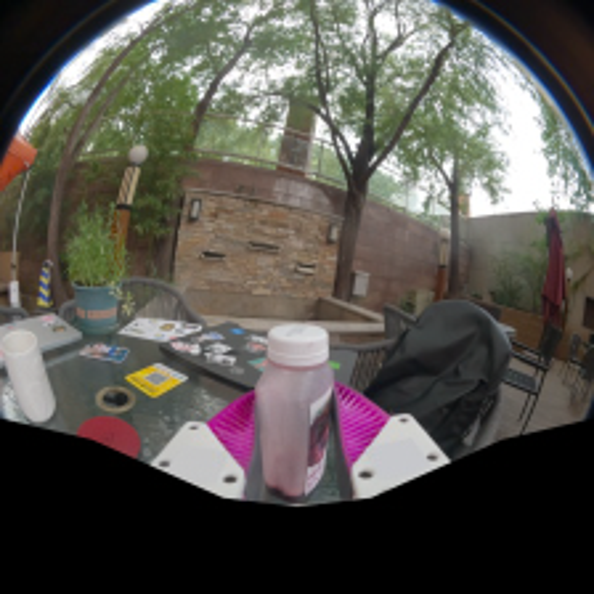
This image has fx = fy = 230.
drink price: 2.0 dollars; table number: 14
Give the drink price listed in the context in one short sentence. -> The drink price is 2.0 dollars.
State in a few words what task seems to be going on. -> Grasping a bottle
Between pixel (149, 327) and the black chair at (438, 372), what's closest to the camera? -> The black chair at (438, 372)
Compute the depth of the yellow packet at (155, 383) in camera coordinates. -> 29.3cm
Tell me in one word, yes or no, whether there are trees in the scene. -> Yes
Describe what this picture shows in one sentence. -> A gripper with magenta fingers is around a bottle of pinkish liquid at an outdoor patio table holding a potted plant, a laptop covered in stickers and other small items, with trees and a stone wall behind.
Estimate depth: pixel (430, 338). -> 45.1cm
